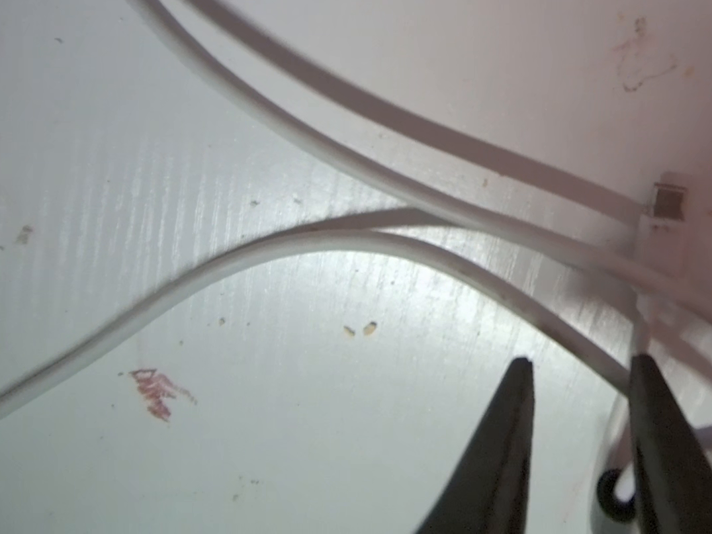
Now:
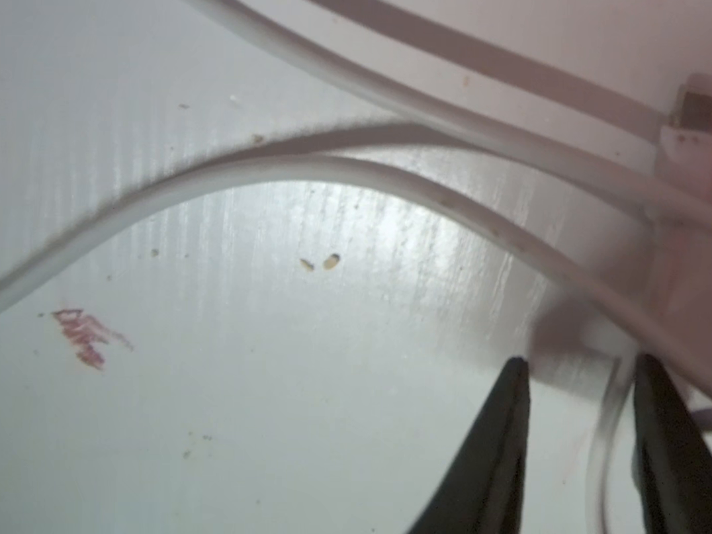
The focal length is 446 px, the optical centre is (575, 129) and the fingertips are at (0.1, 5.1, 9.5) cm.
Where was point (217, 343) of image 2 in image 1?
[269, 398]
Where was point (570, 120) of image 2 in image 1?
[569, 213]
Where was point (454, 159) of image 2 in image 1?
[475, 243]
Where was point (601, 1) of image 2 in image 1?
[592, 120]
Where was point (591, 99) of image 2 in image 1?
[585, 194]
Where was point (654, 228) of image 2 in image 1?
[637, 305]
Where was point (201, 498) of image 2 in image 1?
out of view
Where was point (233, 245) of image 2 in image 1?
[288, 314]
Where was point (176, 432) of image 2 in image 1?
[227, 477]
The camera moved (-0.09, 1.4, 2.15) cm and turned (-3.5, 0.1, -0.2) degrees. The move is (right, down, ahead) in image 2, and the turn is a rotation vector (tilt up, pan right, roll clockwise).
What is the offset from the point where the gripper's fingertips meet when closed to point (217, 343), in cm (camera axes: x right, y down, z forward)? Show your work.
Same point in image 1: (269, 398)
Lens distortion: small
Without the rotation = (269, 398) rotated by (3.5, -0.1, 0.2) degrees = (277, 361)
Disparity in x = 277 - 217 = 60 px
Pixels from centre = 277 - 575 = -298 px
Depth = (focal length * move right - pixels from centre * move ahead) / disparity = (446 * (-0.09) - (-298) * 2.15) / 60 = (-40.14 - (-640.7)) / 60 = 600.56 / 60 = 10.0 cm
Right of the camera: about -8.1 cm
Down from the camera: about 4.5 cm
Offset = (right, down, depth) - fingertips = (-8.1, 4.5, 10.0) - (0.1, 5.1, 9.5) = (-8.2, -0.6, 0.5) cm
Is that point where the fingertips would close? no
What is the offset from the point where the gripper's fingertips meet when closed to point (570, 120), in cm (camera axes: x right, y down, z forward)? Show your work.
Same point in image 1: (569, 213)
Lens distortion: small, but non-square pixels can throw off triangulation
Depth by eye: about 8.8 cm
Right of the camera = (x - centre x) * depth / focal length = (570 - 575) * 8.8 / 446 = -0.1 cm
Down from the camera = (y - centre y) * depth / focal length = (120 - 129) * 8.8 / 446 = -0.2 cm
Offset = (right, down, depth) - fingertips = (-0.1, -0.2, 8.8) - (0.1, 5.1, 9.5) = (-0.2, -5.3, -0.7) cm
Is that point where the fingertips would close? no
